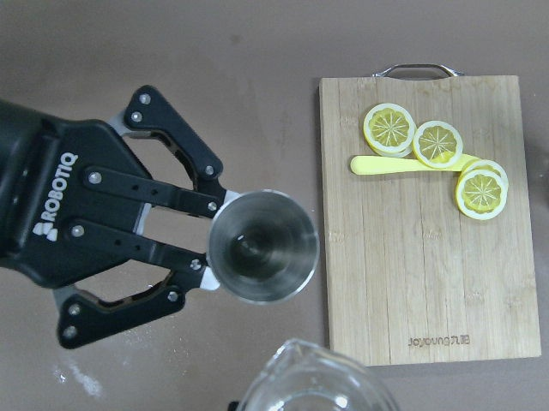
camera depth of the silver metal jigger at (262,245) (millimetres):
215
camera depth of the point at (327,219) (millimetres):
450
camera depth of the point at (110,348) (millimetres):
437
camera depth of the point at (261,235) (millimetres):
214
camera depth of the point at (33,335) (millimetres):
433
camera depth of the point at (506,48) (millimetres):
496
